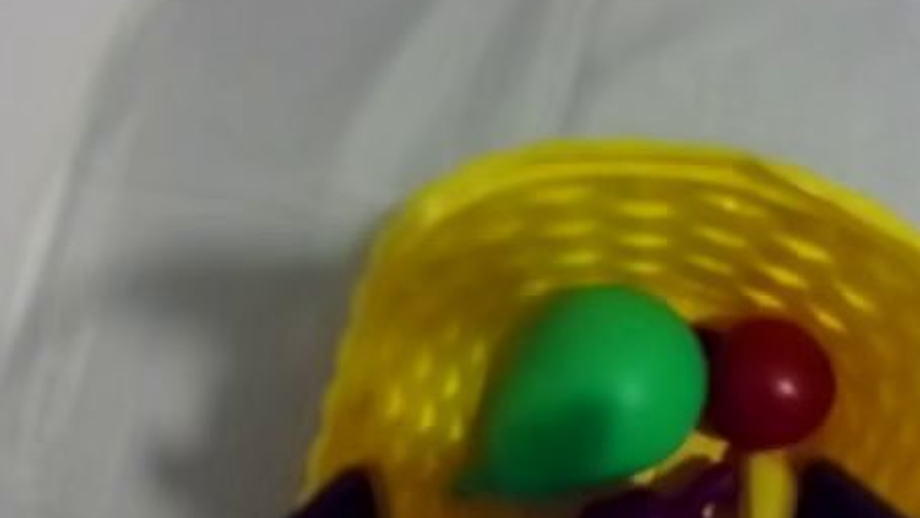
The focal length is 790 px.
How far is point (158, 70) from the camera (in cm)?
37.4
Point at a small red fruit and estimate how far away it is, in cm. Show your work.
Pixel: (770, 384)
Endpoints: (765, 450), (779, 318)
Size in the image = √((779 − 765)² + (450 − 318)²) = 133 px
True size ≈ 5.0 cm
Distance from the camera = focal length × true size ÷ size in the image = 790 × 5.0 ÷ 133 = 29.7 cm
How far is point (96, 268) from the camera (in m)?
0.35
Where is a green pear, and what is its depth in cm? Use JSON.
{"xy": [588, 394], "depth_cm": 26.5}
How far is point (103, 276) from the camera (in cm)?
34.6
